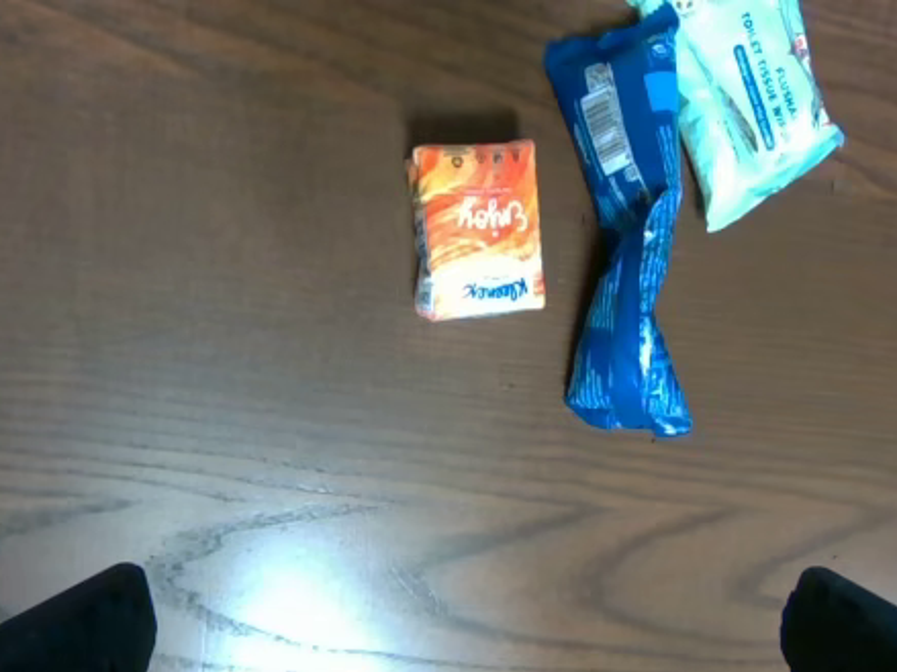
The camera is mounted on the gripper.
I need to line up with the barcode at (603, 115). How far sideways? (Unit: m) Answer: right 0.061 m
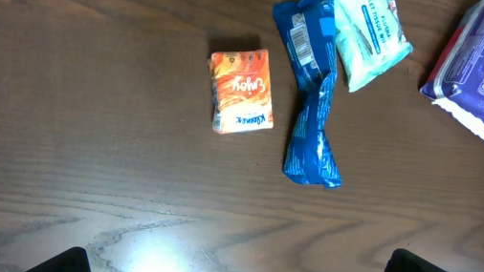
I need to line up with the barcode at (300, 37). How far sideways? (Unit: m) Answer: right 0.061 m
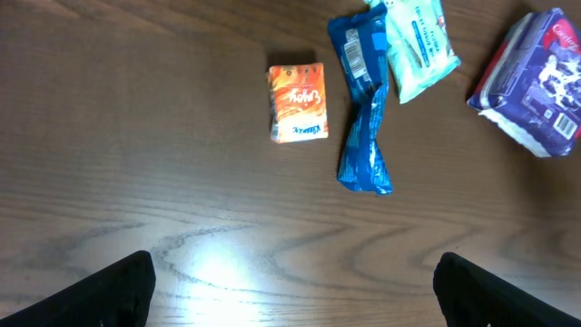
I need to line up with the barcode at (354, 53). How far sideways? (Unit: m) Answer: right 0.061 m
